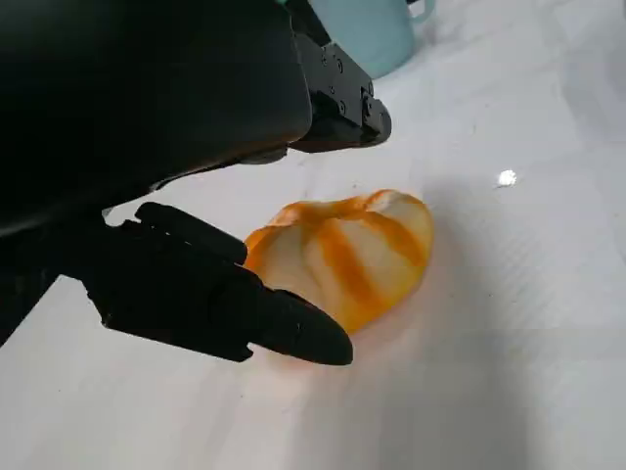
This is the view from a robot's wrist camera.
what is distance of pixel [337, 178] to the camera
295 mm
In the actual world, pixel [532, 65] is how far from pixel [477, 248]?
160 mm
How far does pixel [445, 236] sit from pixel [82, 377]?
299 mm
I'm wondering how far pixel [389, 373] is from pixel [337, 178].
168 mm
Hey, which is nearer the camera, pixel [532, 65] or pixel [461, 346]?
pixel [461, 346]
What's the depth of pixel [445, 236] in this frame?
198 mm
Give me the depth of pixel [82, 377].
306 mm
